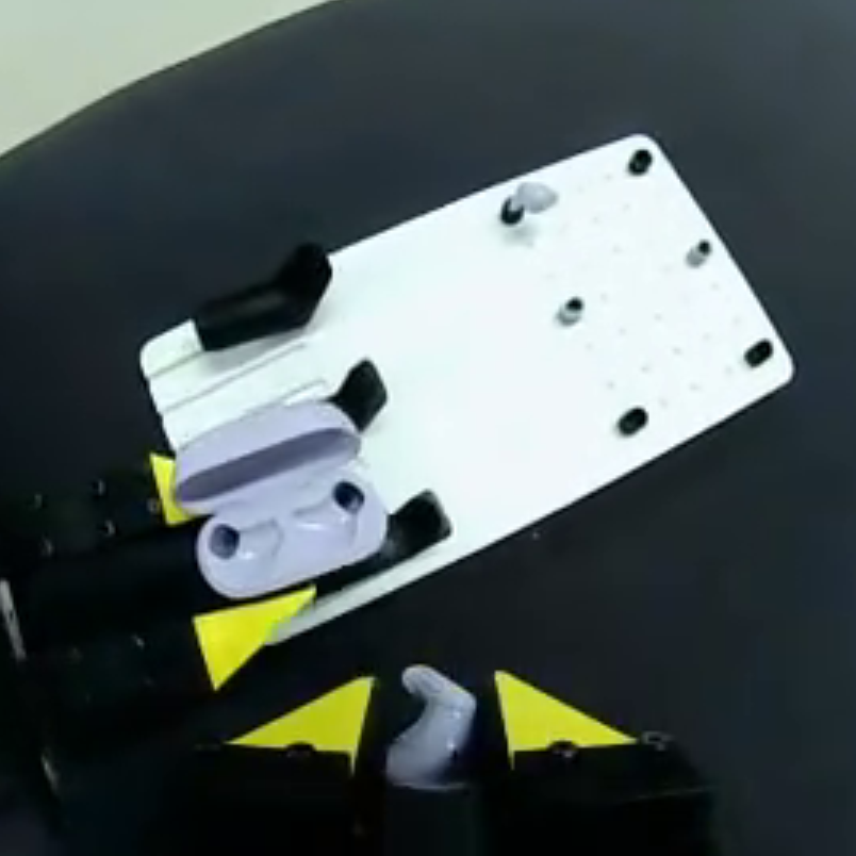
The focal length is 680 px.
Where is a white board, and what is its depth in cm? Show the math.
Location: (512, 397)
Edge pixels: (397, 226), (539, 523)
Size in pixels = √((539 − 397)² + (523 − 226)²) = 329 px
True size ≈ 16.0 cm
Distance = focal length × true size ÷ size in pixels = 680 × 16.0 ÷ 329 = 33.1 cm
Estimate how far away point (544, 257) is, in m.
0.325
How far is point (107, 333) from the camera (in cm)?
31.5
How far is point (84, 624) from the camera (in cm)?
27.9
